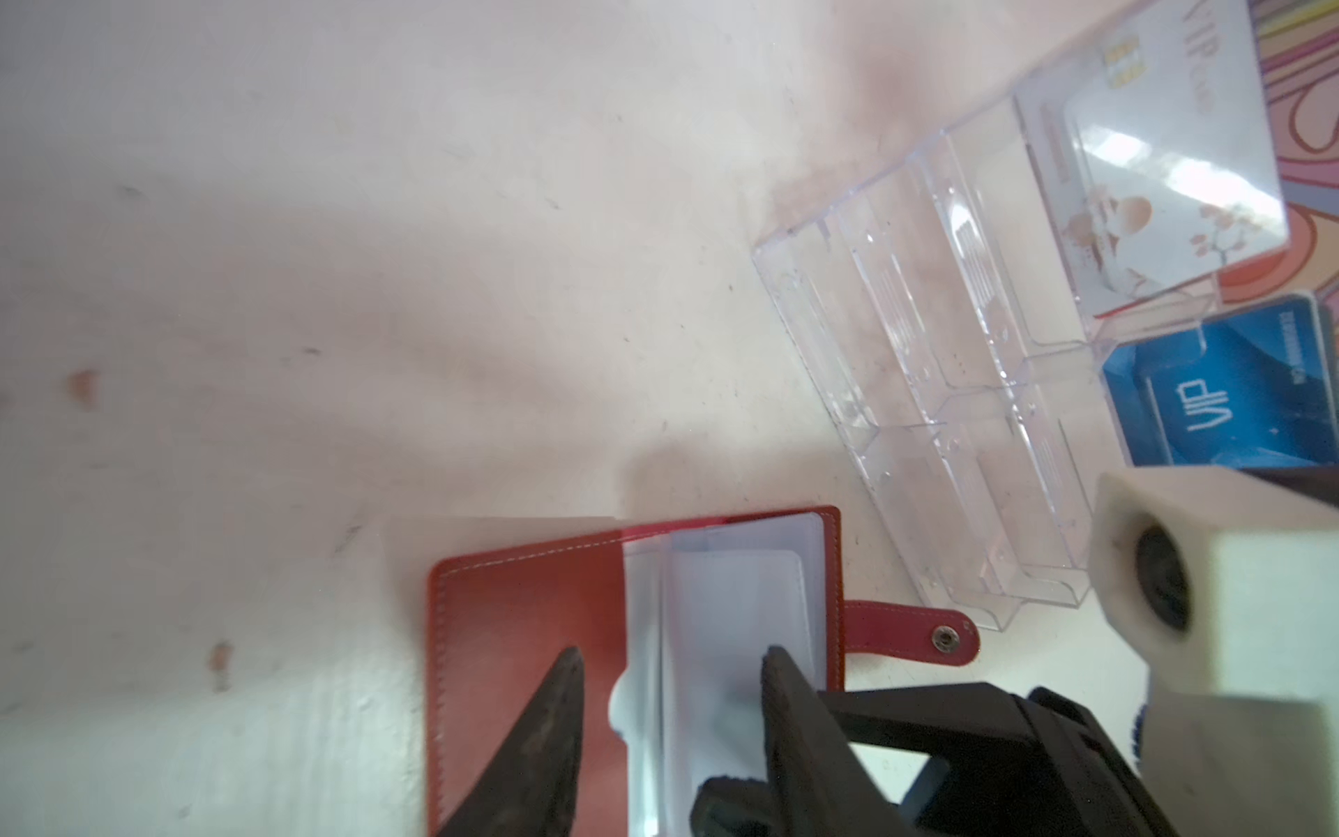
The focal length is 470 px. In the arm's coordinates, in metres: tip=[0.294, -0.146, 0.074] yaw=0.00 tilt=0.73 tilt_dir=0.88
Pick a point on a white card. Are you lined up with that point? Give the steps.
White card: at (1174, 145)
Going straight down, the gripper lands at: (578, 601)
Offset right in the image ≈ 0.169 m
Offset up in the image ≈ 0.135 m
Image right, in the arm's axes = (cos(yaw), sin(yaw)) = (cos(0.00), sin(0.00)) = (1.000, 0.000)
Image up, in the arm's axes = (-sin(yaw), cos(yaw)) = (0.000, 1.000)
Move = offset right * image right + offset up * image up = 0.169 * (1.000, 0.000) + 0.135 * (0.000, 1.000) = (0.169, 0.135) m
Target = tip + move = (0.294, -0.146) + (0.169, 0.135) = (0.463, -0.011) m
Length of the move = sqrt(0.169^2 + 0.135^2) = 0.216 m
Lined up (within 0.02 m)? 0.216 >= 0.02, so no
